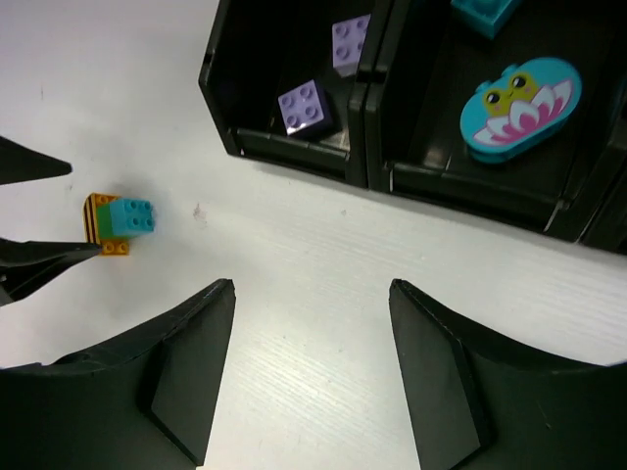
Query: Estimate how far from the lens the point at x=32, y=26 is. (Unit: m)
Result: 0.48 metres
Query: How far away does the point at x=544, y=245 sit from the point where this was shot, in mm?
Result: 236 millimetres
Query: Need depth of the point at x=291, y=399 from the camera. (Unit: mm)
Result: 305 millimetres
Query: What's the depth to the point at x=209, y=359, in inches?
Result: 5 inches
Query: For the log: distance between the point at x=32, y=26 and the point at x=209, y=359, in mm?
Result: 570 millimetres
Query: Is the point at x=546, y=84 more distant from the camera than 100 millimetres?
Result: yes
